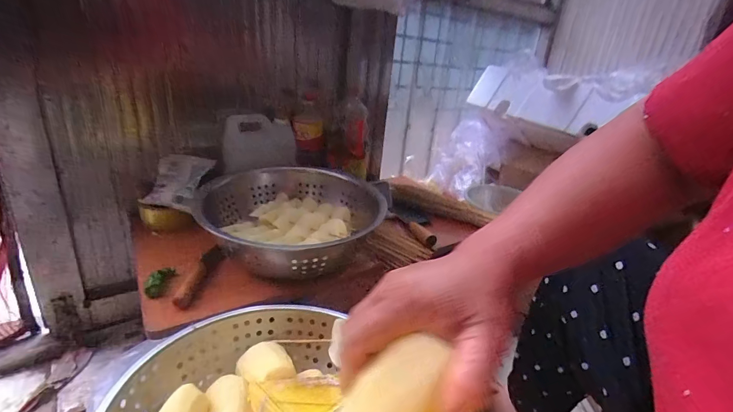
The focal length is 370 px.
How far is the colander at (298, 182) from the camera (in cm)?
77.5
